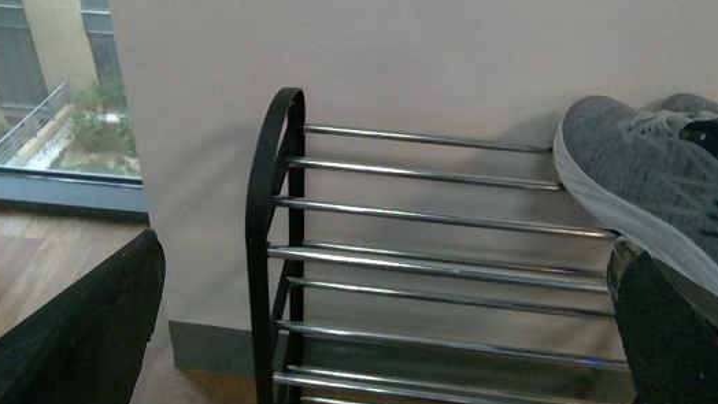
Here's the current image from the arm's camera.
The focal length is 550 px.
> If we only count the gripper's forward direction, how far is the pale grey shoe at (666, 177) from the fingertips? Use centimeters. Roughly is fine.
22 cm
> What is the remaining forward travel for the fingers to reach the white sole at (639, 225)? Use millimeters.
202 mm
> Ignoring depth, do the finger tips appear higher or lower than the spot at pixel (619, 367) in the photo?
Higher
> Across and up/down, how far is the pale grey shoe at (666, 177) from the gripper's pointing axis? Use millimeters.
212 mm right, 132 mm down
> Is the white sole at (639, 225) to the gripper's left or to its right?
Right
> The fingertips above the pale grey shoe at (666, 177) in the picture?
No
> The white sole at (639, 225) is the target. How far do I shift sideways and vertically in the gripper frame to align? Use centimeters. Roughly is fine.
19 cm right, 16 cm down
